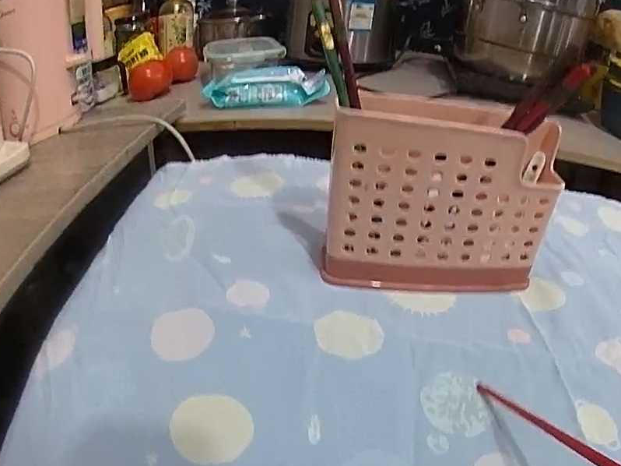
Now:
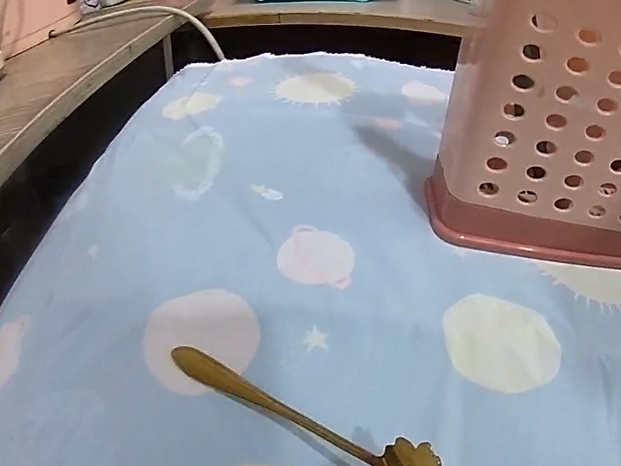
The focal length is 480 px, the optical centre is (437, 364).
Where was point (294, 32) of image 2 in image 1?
[245, 133]
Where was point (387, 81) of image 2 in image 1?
[307, 176]
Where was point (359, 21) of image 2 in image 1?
[295, 124]
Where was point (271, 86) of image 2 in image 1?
[227, 184]
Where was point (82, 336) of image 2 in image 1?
[113, 334]
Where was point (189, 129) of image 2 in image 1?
[172, 216]
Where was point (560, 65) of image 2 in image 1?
[374, 170]
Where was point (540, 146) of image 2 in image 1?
[373, 219]
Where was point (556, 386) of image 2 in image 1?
[377, 355]
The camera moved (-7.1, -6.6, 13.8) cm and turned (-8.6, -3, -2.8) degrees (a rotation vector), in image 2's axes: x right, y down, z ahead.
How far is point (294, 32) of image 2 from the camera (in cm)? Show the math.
Match in image 1: (245, 133)
Lens distortion: too large to triangulate
Depth by eye ~ 44.3 cm
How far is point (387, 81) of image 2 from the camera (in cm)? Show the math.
Match in image 1: (307, 176)
Lens distortion: too large to triangulate
Depth by eye ~ 33.5 cm
